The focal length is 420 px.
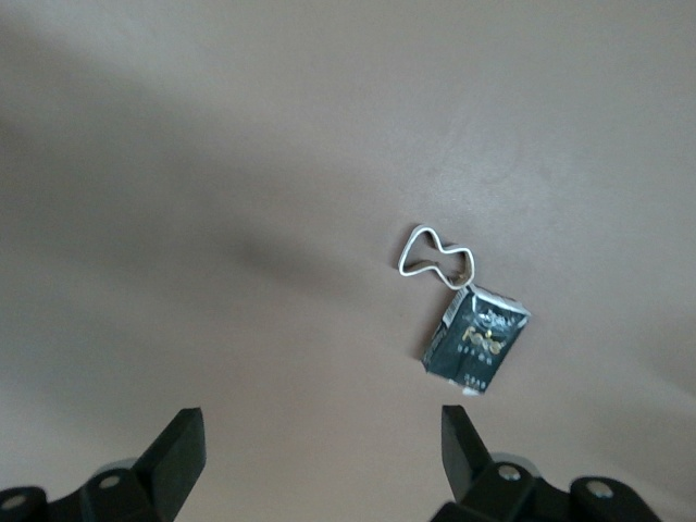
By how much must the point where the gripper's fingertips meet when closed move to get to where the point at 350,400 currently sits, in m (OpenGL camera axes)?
(0.011, -0.054, -0.182)

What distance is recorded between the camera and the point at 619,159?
0.986ft

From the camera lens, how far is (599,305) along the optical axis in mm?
324

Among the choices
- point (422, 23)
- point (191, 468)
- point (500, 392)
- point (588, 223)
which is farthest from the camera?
point (500, 392)

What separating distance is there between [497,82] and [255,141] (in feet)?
0.58

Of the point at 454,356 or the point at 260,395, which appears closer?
the point at 454,356

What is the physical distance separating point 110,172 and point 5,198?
0.09 meters

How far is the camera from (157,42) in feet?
0.96

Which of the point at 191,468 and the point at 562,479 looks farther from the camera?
the point at 562,479

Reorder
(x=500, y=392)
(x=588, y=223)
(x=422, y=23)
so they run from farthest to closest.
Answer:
(x=500, y=392), (x=588, y=223), (x=422, y=23)

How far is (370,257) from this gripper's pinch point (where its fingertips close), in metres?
0.17

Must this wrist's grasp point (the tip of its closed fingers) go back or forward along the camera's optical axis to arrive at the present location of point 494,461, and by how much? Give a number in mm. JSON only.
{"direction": "back", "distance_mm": 49}

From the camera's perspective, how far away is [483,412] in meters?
0.35

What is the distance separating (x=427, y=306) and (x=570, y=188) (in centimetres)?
13.6

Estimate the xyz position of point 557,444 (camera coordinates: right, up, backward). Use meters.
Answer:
(0.173, -0.152, -0.349)

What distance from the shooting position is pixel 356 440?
0.35 metres

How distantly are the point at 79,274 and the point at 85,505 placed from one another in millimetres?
282

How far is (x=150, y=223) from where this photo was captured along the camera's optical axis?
12.57 inches

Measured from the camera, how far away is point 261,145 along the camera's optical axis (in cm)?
30.5

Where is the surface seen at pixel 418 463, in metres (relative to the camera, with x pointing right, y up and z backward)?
(0.057, -0.171, -0.357)

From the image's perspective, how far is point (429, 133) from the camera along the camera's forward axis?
0.30 meters

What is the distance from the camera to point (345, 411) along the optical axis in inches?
13.72

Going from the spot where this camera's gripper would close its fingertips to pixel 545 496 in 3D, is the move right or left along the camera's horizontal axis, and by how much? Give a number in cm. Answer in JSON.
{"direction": "right", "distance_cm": 5.8}

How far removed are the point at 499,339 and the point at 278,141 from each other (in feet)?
0.71

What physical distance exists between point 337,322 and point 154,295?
0.15 m

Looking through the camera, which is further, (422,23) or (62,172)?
(62,172)

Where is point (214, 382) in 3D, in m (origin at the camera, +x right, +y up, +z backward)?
(-0.112, -0.099, -0.346)
